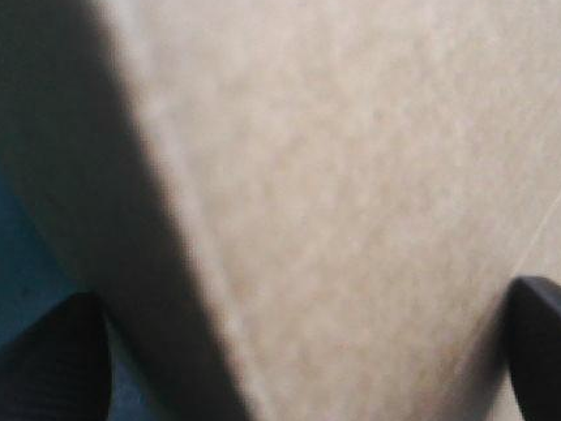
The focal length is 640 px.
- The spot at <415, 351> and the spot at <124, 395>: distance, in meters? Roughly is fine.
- 0.20 meters
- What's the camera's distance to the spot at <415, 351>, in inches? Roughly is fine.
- It's about 4 inches away.
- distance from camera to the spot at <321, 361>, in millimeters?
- That's 79 millimeters.
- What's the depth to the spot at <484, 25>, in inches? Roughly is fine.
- The depth is 4 inches.
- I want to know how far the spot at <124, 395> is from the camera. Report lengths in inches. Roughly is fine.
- I'd say 11 inches.
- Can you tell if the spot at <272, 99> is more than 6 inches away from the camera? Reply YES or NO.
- NO
